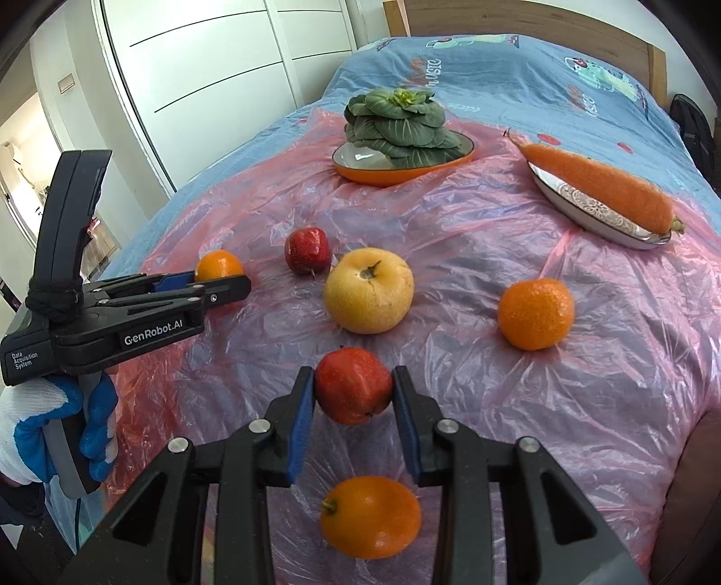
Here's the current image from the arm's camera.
Estimate depth: the orange plate located at <361, 173>. Tell me briefly. Answer: Maybe 0.260 m.
Depth reading at the yellow apple located at <368, 290>? Tell me briefly. Answer: The camera is 0.148 m from the yellow apple located at <368, 290>.
Please report the distance between the lens and the small red fruit located at <353, 386>. Tell me briefly. Answer: Somewhere near 0.107 m.
Is pixel <310, 75> less than 0.8 m away from where the picture was taken? Answer: no
If I'm looking through this camera, how far away is pixel <272, 159>? Tell me briefly. Answer: Around 0.376 m.
Pixel <257, 167> closer than pixel <226, 282>? Answer: no
